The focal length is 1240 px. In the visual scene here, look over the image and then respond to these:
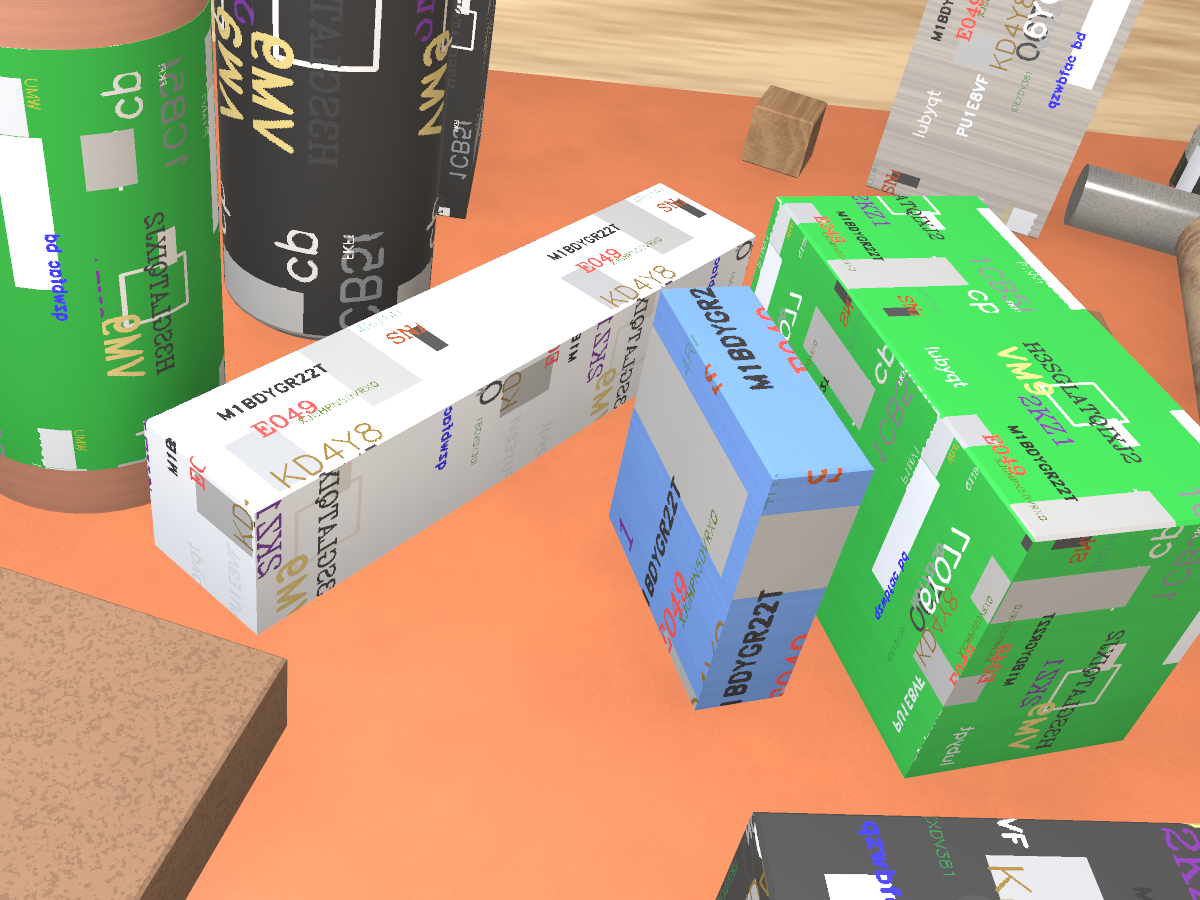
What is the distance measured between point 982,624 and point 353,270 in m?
0.21

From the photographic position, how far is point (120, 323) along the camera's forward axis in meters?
0.29

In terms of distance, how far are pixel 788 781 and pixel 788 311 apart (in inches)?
4.87

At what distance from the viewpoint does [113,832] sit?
0.23m

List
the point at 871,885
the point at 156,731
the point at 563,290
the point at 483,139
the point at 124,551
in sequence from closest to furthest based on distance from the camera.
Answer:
the point at 871,885
the point at 156,731
the point at 124,551
the point at 563,290
the point at 483,139

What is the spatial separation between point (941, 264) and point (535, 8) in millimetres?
329

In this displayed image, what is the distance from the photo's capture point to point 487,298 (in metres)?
0.35

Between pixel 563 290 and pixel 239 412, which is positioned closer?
pixel 239 412

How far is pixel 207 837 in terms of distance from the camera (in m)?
0.25

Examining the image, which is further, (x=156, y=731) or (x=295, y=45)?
(x=295, y=45)

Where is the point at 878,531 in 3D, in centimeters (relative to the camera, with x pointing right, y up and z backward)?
(6.7, -2.0, -30.0)

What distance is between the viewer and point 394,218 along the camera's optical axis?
1.205ft

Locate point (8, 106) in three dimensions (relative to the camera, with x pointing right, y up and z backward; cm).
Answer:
(-11.7, 6.8, -24.7)

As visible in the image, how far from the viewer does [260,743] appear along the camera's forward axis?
26.4 cm

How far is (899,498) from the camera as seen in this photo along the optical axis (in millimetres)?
291

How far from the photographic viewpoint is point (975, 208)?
35.2cm

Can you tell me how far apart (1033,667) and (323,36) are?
234 mm

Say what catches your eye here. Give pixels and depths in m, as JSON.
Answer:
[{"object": "block", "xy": [783, 131], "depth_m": 0.519}]
